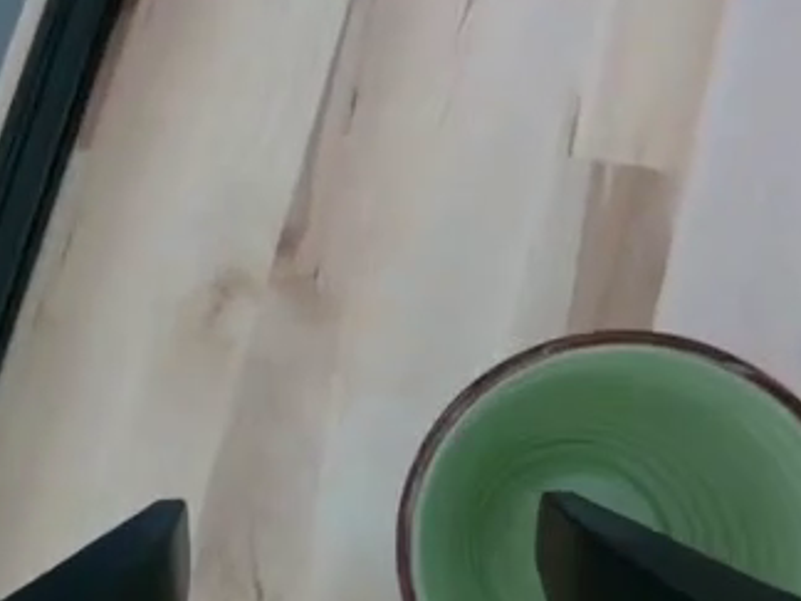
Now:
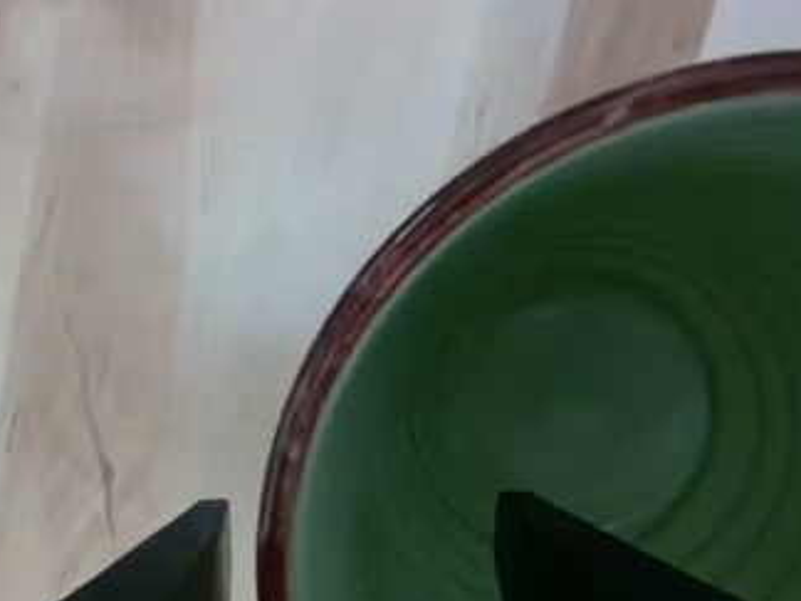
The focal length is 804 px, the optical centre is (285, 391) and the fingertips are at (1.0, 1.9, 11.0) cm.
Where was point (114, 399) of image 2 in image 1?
[270, 540]
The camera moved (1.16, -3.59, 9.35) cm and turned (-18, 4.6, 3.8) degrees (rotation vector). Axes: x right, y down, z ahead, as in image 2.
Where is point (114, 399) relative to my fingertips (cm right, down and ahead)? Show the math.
Match in image 1: (270, 540)
Lens distortion: small
With the camera's turn undone = (270, 540) rotated by (18, -4.6, -3.8) degrees = (207, 288)
Shift in y = 288 - 399 = -111 px
Pixels from centre = 288 - 391 = -103 px
Depth = (focal length * move down - pixels from centre * move ahead) / shift = (804 * (-3.59) - (-103) * 9.35) / (-111) = (-2886.36 - (-963.05)) / (-111) = -1923.31 / (-111) = 17.3 cm
Right of the camera = (x - centre x) * depth / focal length = (114 - 285) * 17.3 / 804 = -3.7 cm
Down from the camera = (y - centre y) * depth / focal length = (399 - 391) * 17.3 / 804 = 0.2 cm
From the fingertips = (right, down, depth) - fingertips = (-3.7, 0.2, 17.3) - (1.0, 1.9, 11.0) = (-4.7, -1.7, 6.3) cm
Is that point where the fingertips would close? no
